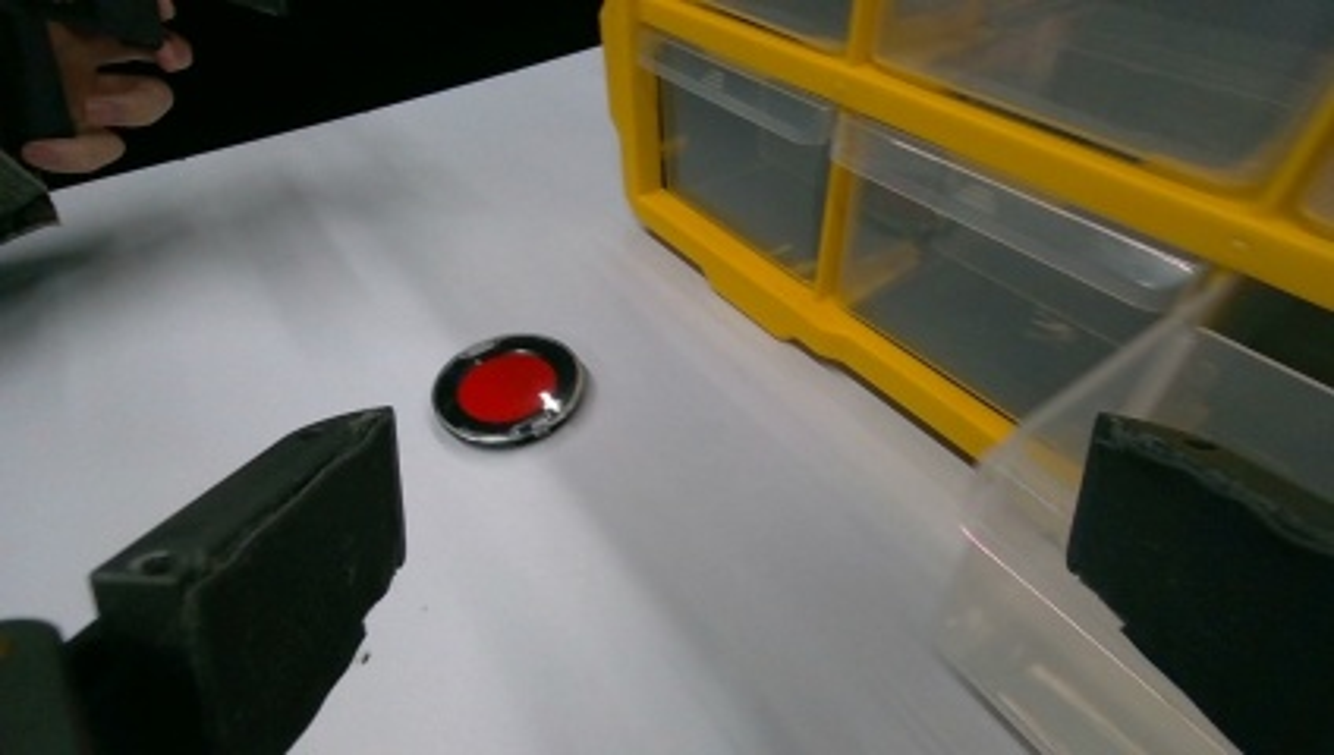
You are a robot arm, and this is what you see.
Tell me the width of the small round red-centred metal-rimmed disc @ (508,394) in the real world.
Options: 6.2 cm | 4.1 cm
6.2 cm
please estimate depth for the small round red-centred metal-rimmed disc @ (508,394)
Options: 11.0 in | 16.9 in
11.0 in
